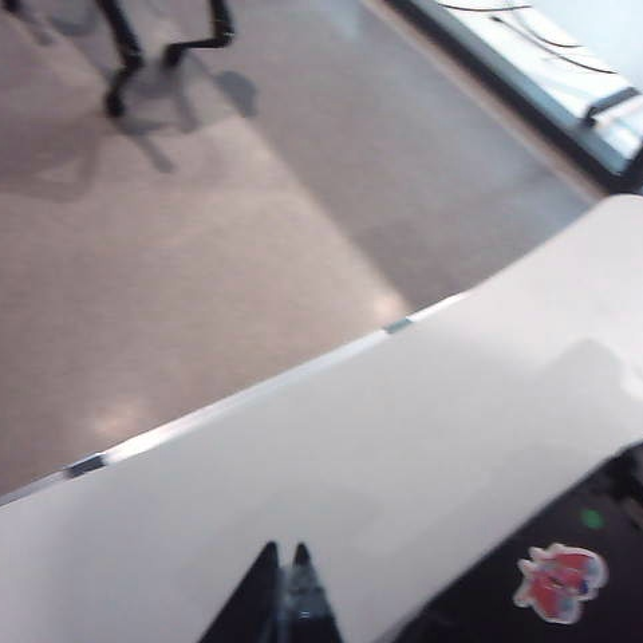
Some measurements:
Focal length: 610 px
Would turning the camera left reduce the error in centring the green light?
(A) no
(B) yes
(A) no

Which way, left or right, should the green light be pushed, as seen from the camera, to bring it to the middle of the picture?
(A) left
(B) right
(A) left

